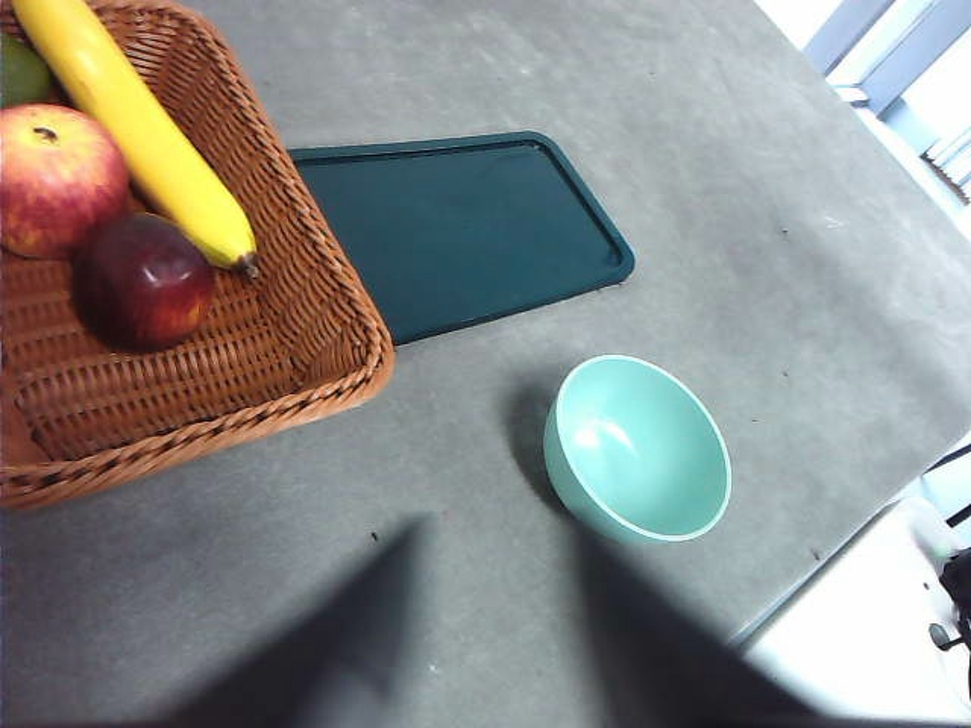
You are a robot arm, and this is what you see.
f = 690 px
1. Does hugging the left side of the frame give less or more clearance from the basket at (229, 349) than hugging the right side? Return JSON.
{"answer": "less"}
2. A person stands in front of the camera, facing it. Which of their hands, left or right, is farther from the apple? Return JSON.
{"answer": "left"}
